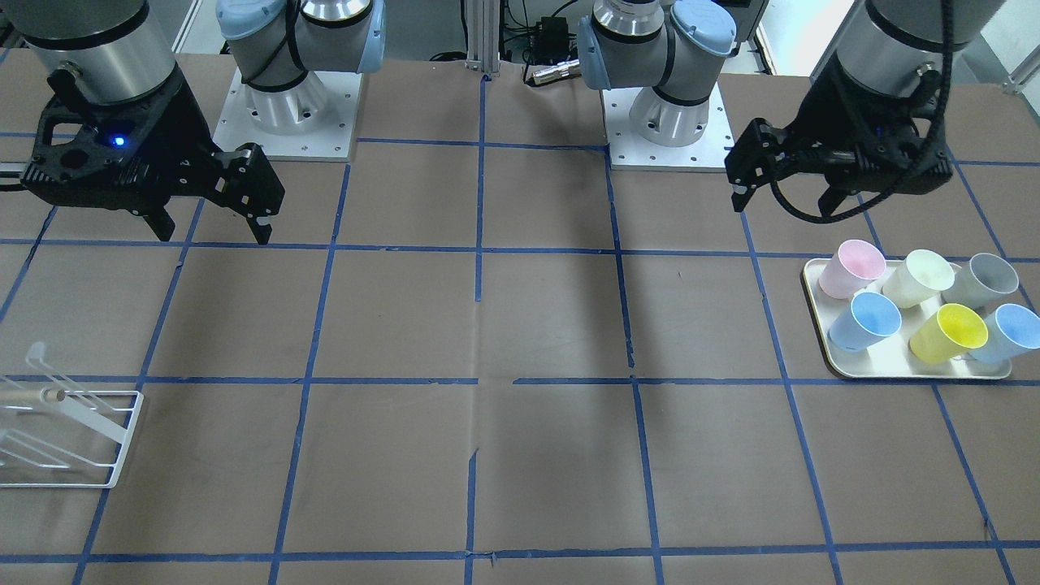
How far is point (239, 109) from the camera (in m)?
1.087
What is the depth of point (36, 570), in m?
0.696
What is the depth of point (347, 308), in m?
0.904
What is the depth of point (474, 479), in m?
0.781
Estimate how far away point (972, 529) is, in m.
0.780
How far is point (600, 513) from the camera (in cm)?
76.8
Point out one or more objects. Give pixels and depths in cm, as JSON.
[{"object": "yellow cup", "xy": [954, 331], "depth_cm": 88.5}, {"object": "blue cup on tray", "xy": [1016, 325], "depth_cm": 88.3}, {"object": "grey cup", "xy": [981, 282], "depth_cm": 91.4}]
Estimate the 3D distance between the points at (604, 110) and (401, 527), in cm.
85.4
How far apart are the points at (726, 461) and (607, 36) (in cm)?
67.5
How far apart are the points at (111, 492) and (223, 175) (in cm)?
54.8
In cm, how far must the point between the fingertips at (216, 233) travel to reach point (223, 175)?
9.7
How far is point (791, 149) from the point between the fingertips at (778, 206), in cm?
9.8
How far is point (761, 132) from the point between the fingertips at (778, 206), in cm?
12.0
